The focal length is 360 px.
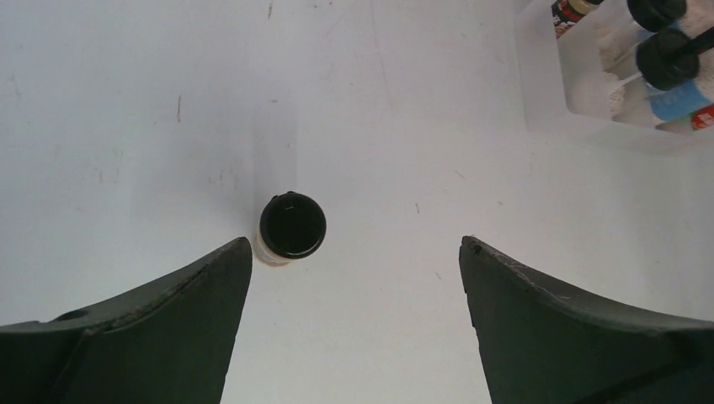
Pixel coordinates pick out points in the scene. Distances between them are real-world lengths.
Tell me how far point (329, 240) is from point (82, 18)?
285 millimetres

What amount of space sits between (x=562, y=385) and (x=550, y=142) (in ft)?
1.44

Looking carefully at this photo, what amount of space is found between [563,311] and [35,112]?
0.37 metres

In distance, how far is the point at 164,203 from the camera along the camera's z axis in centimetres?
29.5

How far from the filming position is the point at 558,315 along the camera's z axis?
7.7 cm

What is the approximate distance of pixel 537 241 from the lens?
409mm

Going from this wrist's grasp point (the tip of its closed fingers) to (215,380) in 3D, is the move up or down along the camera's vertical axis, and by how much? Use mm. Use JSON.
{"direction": "down", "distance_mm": 37}

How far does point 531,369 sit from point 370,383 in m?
0.26

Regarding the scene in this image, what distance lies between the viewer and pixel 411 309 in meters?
0.34

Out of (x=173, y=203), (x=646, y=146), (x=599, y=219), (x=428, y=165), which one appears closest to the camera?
(x=173, y=203)

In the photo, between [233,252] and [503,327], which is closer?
[503,327]

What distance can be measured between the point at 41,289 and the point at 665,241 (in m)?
0.67

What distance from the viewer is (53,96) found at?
28.7 cm

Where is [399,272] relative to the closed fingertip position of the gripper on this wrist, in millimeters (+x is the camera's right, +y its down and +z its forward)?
(41, 48, 198)

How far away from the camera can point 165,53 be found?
0.32 metres

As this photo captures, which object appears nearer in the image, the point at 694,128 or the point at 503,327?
the point at 503,327

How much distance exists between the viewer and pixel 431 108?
40.3 centimetres

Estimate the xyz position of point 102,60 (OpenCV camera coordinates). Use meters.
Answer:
(-0.218, -0.122, 0.305)

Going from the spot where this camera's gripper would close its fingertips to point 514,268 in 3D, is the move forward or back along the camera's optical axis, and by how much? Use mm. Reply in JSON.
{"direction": "back", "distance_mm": 43}

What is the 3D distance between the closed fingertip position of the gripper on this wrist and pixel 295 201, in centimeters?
8.6

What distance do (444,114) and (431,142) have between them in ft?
0.14

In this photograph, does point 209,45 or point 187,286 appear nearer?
point 187,286

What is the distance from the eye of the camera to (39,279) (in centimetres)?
25.8

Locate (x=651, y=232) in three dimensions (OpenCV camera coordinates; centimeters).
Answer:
(38.6, 3.8, 47.2)

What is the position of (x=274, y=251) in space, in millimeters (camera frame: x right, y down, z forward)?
(-49, 28, 214)

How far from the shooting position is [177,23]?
333 mm

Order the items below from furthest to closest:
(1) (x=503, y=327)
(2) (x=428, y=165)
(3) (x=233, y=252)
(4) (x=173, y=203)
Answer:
(2) (x=428, y=165), (4) (x=173, y=203), (3) (x=233, y=252), (1) (x=503, y=327)
